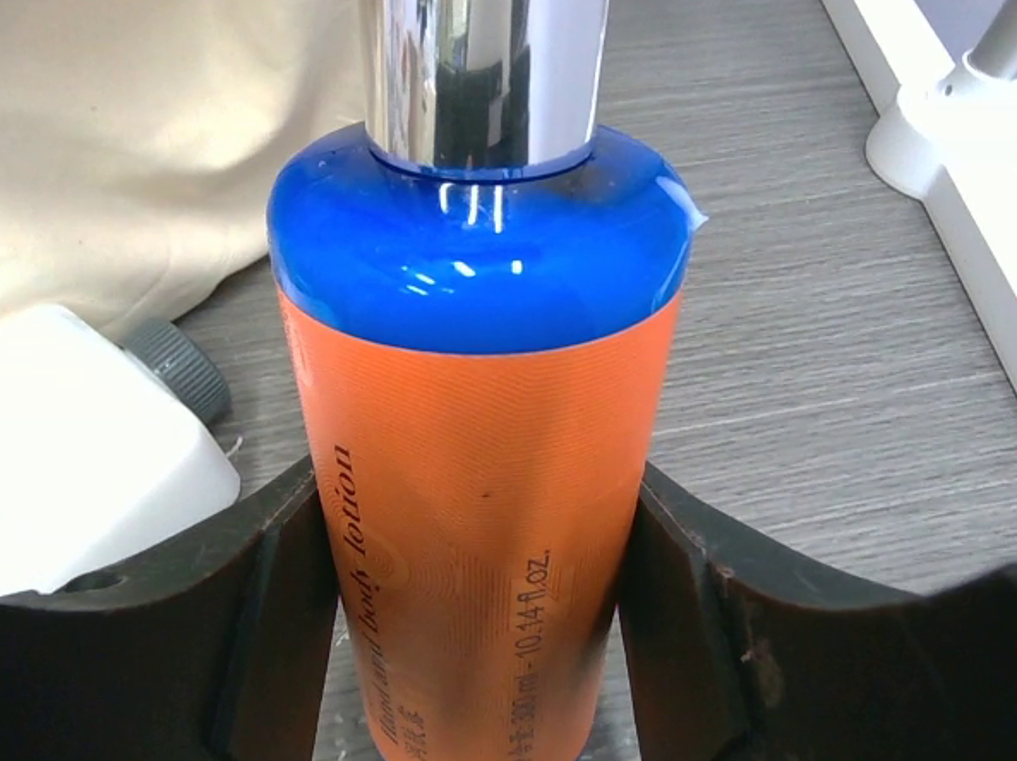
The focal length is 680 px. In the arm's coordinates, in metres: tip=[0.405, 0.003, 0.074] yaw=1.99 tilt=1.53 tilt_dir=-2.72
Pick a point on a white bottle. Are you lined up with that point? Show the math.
White bottle: pixel (86, 458)
Where the gripper would land if lowered vertically: (476, 460)
Offset right in the picture ≈ -0.098 m
Offset up in the picture ≈ 0.010 m
Picture right, in the arm's axes = (cos(yaw), sin(yaw)) = (cos(1.99), sin(1.99)) = (-0.407, 0.913)
Picture up, in the arm's axes = (-sin(yaw), cos(yaw)) = (-0.913, -0.407)
Move = offset right × picture right + offset up × picture up = -0.098 × (-0.407, 0.913) + 0.010 × (-0.913, -0.407) = (0.031, -0.094) m
Target = tip + move = (0.405, 0.003) + (0.031, -0.094) = (0.436, -0.091) m
Length of the move = √(0.031² + (-0.094)²) = 0.099 m
Lined up (within 0.02 m)? 0.099 ≥ 0.02, so no
